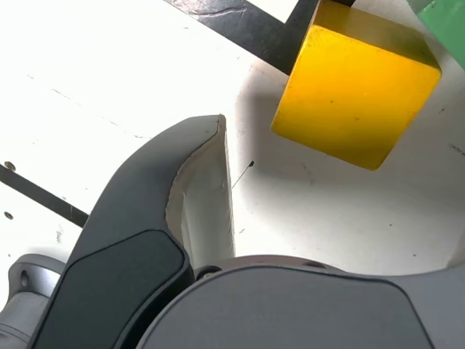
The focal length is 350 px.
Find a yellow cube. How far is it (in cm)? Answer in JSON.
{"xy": [356, 96], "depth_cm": 10.8}
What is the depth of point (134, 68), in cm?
17.4
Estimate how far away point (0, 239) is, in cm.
31.9
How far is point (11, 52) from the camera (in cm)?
19.2
